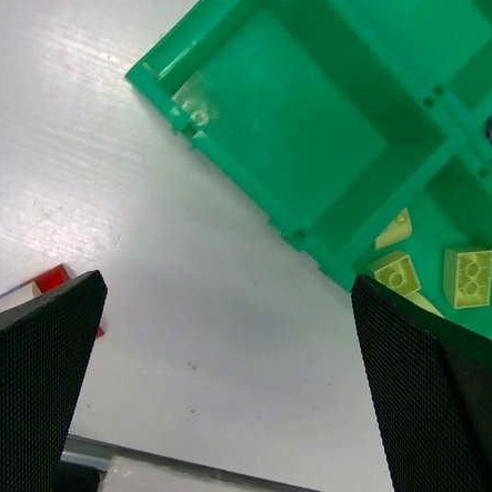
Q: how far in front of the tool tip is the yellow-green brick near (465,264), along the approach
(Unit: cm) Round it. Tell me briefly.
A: 12 cm forward.
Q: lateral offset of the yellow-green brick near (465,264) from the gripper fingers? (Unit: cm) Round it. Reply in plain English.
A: 18 cm to the right to line up with the yellow-green brick near (465,264).
